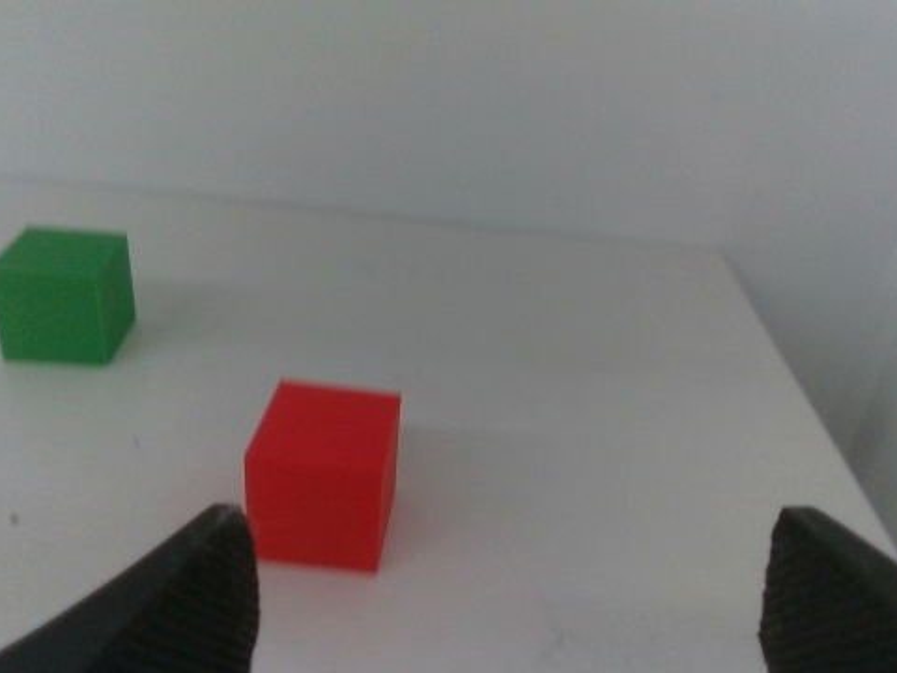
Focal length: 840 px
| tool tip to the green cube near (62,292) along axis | 294 millimetres |
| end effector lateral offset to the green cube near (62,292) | left 206 millimetres |
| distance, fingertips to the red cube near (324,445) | 205 millimetres |
